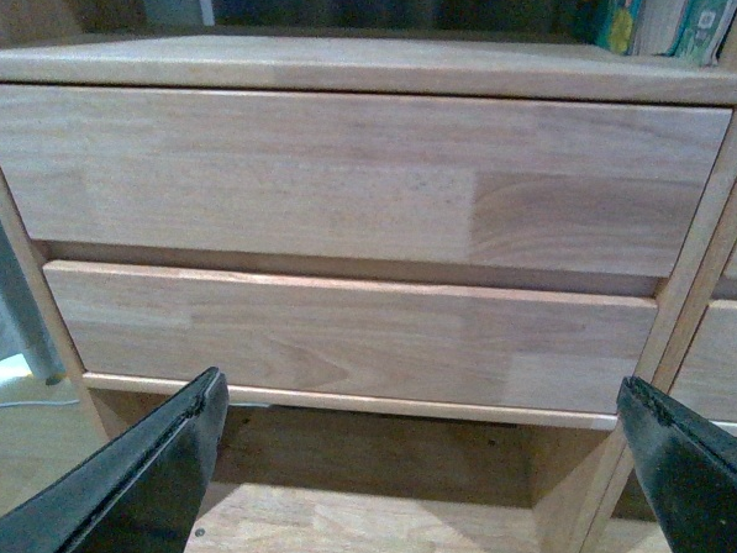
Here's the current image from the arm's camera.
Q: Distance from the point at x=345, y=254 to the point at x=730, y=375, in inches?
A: 14.3in
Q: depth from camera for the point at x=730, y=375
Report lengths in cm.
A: 43.4cm
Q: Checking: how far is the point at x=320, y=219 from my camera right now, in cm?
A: 39.5cm
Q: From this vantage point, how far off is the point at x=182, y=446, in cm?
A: 8.1cm
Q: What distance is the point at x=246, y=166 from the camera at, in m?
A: 0.380m
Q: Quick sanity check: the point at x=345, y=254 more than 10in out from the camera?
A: yes
